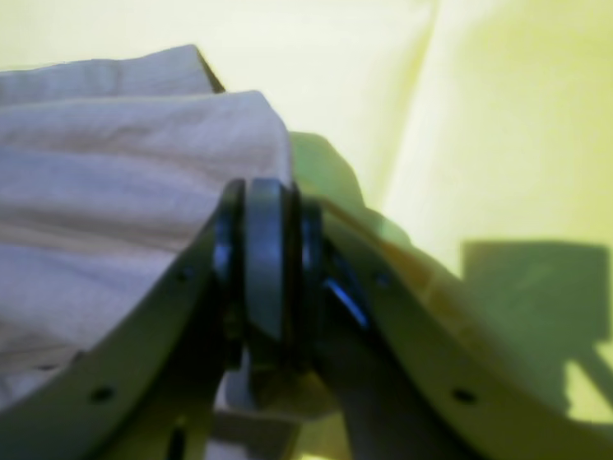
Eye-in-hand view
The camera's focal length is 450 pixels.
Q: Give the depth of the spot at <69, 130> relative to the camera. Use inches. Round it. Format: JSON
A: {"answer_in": 6}
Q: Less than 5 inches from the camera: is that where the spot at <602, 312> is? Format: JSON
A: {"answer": false}
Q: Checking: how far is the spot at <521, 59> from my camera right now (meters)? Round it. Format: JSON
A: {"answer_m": 0.16}
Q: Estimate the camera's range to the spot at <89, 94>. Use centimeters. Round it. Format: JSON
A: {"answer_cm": 16}
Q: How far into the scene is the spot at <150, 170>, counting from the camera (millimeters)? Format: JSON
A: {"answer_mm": 151}
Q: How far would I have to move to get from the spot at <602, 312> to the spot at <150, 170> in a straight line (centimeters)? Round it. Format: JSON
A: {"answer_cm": 16}
